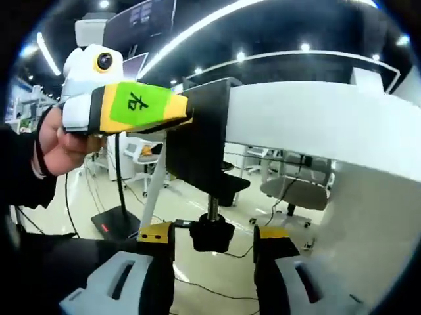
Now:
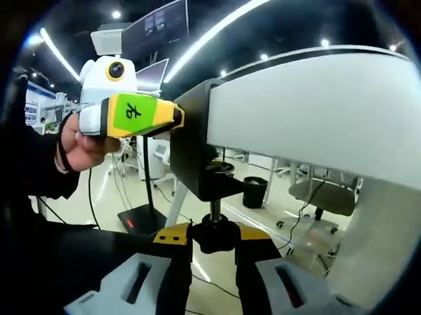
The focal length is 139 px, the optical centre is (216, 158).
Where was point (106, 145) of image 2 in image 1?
[89, 144]
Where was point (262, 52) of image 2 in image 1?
[238, 52]
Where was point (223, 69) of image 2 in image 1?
[199, 66]
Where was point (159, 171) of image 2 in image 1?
[129, 171]
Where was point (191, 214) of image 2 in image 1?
[163, 214]
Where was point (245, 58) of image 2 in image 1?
[220, 56]
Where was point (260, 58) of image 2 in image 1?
[236, 58]
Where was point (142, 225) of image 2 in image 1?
[116, 229]
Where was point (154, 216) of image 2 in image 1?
[127, 218]
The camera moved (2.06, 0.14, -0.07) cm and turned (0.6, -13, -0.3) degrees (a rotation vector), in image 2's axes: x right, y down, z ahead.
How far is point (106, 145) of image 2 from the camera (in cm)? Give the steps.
Same point in image 1: (89, 144)
Lens distortion: too large to triangulate
Depth by eye ≈ 11.1 cm
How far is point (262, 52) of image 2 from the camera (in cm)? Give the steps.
Same point in image 1: (238, 52)
Lens distortion: too large to triangulate
Depth by eye ≈ 251.2 cm
